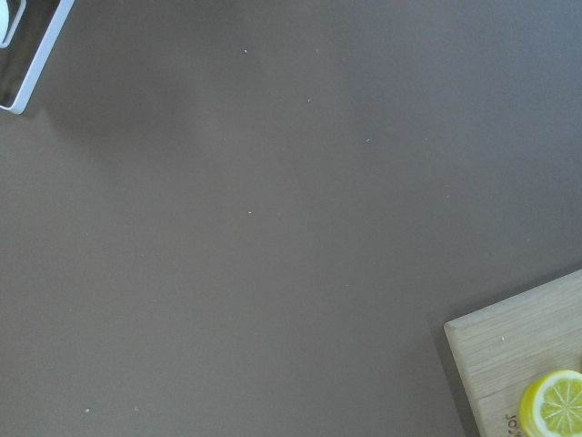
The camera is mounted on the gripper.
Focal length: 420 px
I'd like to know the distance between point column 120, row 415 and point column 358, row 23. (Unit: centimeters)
~38 cm
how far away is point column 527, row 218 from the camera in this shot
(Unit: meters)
~0.37 m
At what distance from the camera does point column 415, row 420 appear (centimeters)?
~36 cm
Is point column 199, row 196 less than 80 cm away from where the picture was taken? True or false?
true
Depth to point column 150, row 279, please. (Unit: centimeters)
~34 cm
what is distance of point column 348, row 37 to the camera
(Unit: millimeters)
~363 mm
